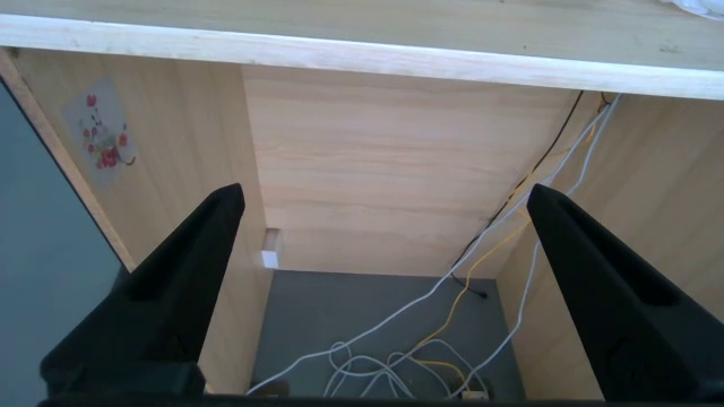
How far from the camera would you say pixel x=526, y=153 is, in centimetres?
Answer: 85.0 centimetres
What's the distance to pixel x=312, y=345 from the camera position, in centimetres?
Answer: 104.3 centimetres
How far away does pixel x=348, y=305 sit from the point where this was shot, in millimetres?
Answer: 1111 millimetres
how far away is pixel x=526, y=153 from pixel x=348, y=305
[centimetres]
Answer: 63.4 centimetres
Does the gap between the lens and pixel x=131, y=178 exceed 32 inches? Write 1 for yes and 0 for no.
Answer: 0
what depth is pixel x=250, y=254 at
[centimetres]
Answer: 88.2 centimetres
